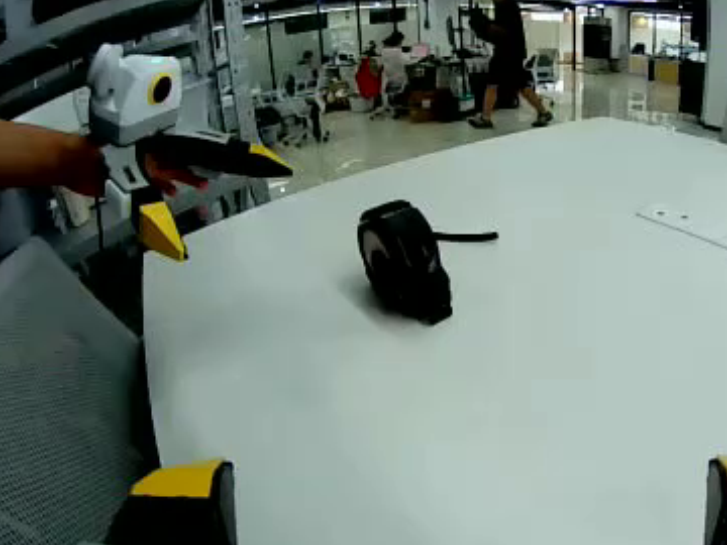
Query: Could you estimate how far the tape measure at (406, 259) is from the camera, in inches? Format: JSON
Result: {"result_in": 13.3}
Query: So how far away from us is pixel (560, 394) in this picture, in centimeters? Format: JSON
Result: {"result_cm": 25.3}
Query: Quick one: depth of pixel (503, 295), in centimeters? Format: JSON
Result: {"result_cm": 36.4}
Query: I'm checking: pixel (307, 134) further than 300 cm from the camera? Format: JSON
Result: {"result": true}
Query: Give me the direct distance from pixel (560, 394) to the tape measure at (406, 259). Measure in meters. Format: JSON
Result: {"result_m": 0.156}
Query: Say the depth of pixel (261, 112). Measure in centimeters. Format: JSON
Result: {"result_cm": 455.2}
